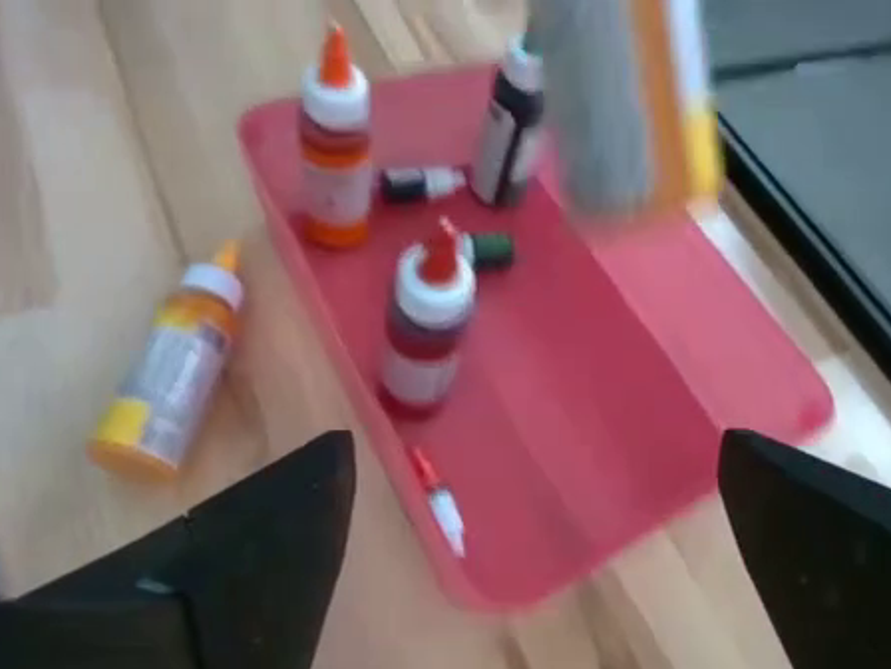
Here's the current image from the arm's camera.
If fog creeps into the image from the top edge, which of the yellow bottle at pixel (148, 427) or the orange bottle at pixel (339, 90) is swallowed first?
The orange bottle

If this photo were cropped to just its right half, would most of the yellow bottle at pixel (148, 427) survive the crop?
No

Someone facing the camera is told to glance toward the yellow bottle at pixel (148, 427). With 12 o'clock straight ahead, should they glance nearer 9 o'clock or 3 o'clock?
3 o'clock

